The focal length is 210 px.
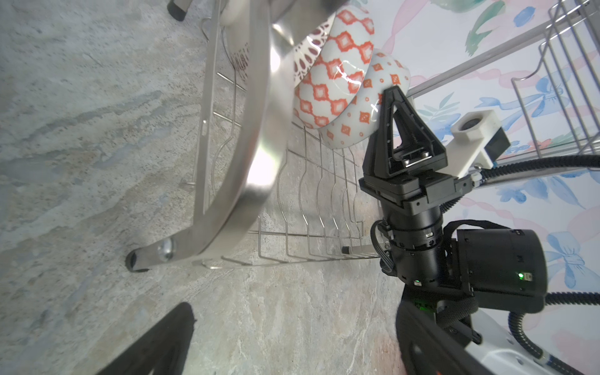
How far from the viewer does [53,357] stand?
4.52 inches

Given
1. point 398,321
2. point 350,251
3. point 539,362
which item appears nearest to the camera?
point 398,321

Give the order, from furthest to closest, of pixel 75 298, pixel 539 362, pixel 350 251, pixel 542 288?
pixel 350 251, pixel 539 362, pixel 542 288, pixel 75 298

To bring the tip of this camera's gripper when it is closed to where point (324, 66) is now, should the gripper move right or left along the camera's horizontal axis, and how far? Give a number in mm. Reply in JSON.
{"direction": "right", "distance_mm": 26}

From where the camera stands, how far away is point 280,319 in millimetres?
239

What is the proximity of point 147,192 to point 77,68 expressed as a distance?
0.298 feet

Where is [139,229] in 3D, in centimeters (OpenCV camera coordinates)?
(-11.6, 2.6, 15.6)

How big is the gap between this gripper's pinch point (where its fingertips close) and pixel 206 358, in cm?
13.2

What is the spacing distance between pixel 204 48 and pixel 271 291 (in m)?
0.265

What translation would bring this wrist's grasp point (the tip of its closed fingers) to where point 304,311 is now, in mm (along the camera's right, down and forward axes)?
(13, 93, 177)

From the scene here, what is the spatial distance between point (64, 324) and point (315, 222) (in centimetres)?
26.7

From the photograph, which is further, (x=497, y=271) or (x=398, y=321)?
(x=497, y=271)

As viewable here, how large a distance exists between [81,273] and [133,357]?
105 mm

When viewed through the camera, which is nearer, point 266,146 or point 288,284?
point 266,146

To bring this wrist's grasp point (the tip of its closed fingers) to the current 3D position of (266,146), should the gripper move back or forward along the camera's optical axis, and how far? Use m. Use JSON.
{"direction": "back", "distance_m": 0.031}

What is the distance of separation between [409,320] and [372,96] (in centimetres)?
18.5

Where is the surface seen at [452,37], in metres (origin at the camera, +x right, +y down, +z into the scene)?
(0.300, -0.277, 0.400)

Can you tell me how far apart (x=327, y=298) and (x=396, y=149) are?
218mm

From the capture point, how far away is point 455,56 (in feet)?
1.413

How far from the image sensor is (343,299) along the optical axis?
34.4 centimetres

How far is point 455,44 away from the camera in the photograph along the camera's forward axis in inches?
16.21

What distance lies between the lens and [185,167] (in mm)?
191

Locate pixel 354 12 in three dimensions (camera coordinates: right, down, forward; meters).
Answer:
(0.052, -0.146, 0.182)

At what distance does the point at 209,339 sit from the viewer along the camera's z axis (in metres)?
0.178

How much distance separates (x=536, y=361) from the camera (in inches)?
8.35

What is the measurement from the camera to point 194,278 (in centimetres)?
17.8

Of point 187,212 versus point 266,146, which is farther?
point 187,212
